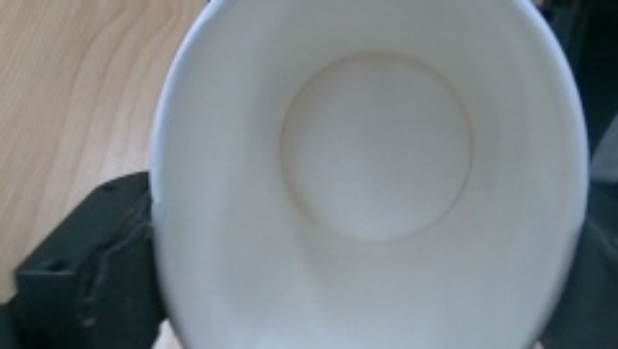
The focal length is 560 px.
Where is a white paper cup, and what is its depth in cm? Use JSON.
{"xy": [370, 147], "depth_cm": 10.5}
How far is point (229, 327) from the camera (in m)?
0.09
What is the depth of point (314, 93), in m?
0.10
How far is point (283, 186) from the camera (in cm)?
10.4
